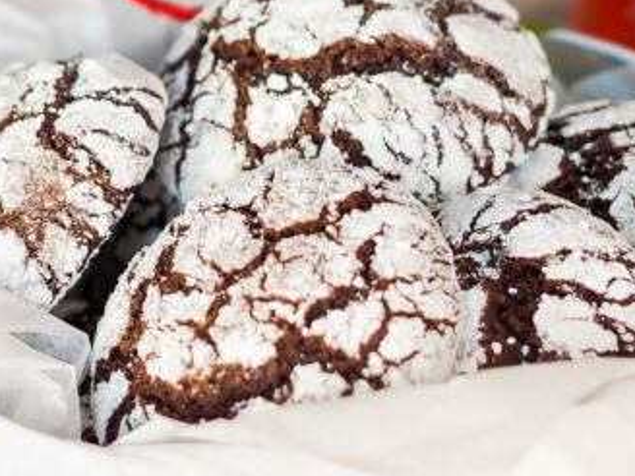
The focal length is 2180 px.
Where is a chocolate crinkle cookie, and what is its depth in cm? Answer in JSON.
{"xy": [355, 76], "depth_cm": 39.0}
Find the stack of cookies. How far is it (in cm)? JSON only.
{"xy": [312, 198], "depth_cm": 36.2}
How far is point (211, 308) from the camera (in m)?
0.35
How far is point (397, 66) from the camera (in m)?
0.39
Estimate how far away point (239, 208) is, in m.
0.37
